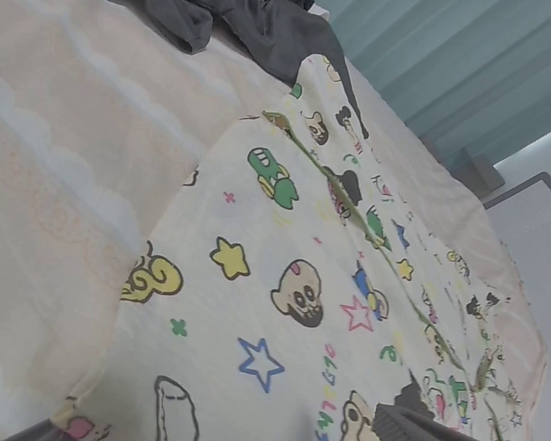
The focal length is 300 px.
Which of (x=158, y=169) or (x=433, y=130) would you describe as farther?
(x=433, y=130)

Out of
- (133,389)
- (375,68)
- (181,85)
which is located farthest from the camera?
(375,68)

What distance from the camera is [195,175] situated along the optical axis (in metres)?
0.152

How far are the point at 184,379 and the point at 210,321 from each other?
1.08 inches

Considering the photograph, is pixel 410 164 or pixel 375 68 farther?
pixel 375 68

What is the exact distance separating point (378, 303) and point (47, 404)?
0.223 m

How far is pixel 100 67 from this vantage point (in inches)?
6.07

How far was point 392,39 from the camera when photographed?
1.284m

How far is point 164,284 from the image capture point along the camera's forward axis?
10.8 centimetres

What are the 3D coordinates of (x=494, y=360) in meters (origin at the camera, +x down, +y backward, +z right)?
(0.218, -0.405, 0.378)

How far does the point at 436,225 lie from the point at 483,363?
267 mm

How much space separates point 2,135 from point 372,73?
1.607 m

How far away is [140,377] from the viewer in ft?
0.267

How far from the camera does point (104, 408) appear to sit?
0.222ft

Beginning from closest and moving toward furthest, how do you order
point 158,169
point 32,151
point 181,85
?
point 32,151 < point 158,169 < point 181,85

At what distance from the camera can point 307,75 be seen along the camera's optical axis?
0.320 m

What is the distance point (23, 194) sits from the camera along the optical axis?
0.087 m

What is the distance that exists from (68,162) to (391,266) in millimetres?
274

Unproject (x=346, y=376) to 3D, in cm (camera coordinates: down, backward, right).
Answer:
(8.9, -15.6, 4.3)

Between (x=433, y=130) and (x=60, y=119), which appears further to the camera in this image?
(x=433, y=130)

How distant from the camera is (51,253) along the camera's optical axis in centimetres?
8.5

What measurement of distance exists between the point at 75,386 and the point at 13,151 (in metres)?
0.096

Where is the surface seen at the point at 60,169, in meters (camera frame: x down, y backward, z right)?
(-0.024, -0.104, -0.088)
